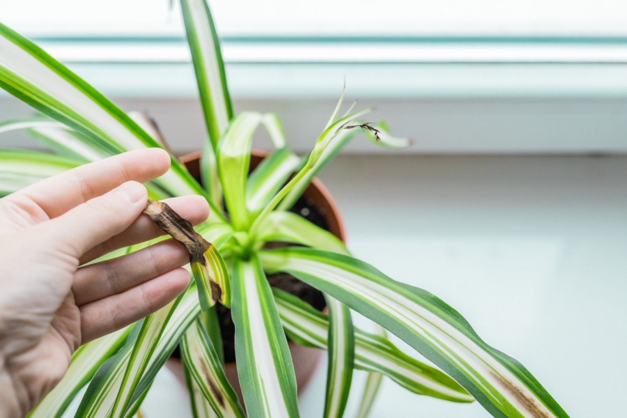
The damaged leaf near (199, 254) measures 11 millimeters across.
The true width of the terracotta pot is 145 millimeters.
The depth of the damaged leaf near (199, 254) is 244 millimeters.
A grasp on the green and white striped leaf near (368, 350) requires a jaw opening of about 19 millimeters.
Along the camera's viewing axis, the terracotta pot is 343 millimeters out.
